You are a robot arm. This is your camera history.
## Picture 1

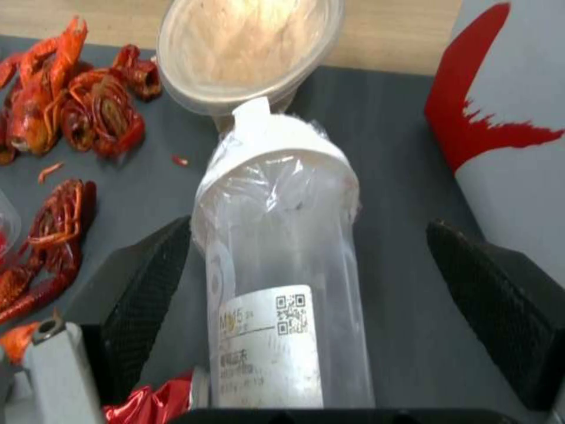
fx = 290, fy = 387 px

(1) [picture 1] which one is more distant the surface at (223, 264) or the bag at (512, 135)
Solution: bag at (512, 135)
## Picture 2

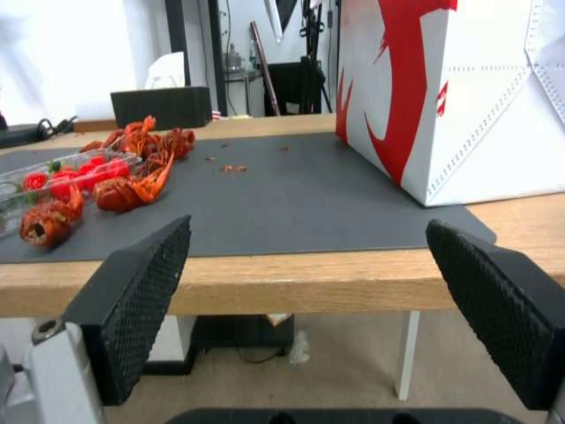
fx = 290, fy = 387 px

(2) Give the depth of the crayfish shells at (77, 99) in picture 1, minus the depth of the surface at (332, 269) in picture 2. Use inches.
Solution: 2.1
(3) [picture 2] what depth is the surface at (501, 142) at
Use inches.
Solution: 10.8
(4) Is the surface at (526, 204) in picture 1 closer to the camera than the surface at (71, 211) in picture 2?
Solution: yes
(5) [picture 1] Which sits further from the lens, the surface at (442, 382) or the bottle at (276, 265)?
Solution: surface at (442, 382)
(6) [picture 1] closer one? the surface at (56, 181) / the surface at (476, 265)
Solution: surface at (476, 265)
